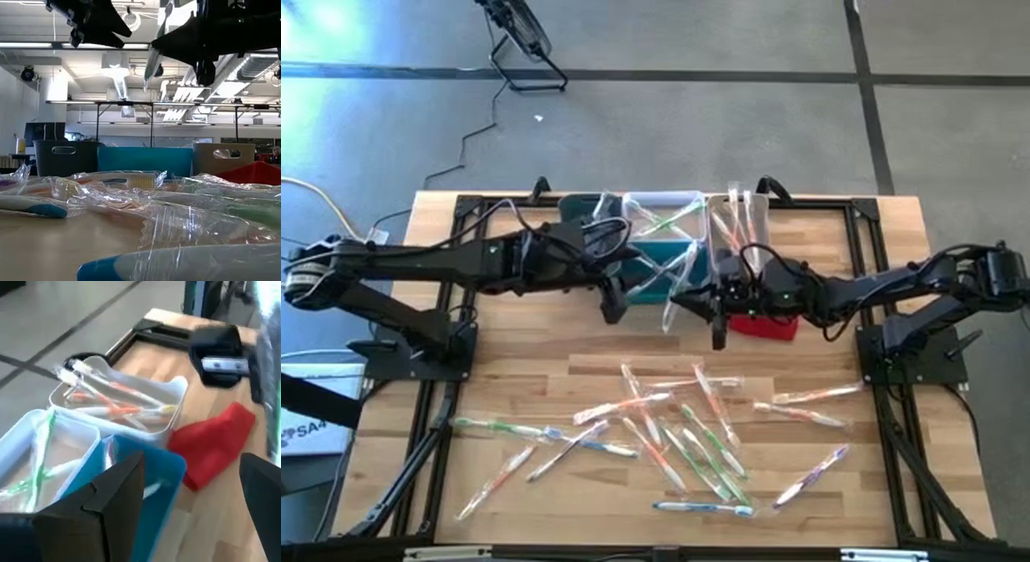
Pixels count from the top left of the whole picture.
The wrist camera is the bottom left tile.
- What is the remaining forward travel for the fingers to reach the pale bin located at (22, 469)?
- 23.3 centimeters
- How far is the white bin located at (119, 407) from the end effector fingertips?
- 32.8 centimeters
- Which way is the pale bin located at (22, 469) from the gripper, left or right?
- Left
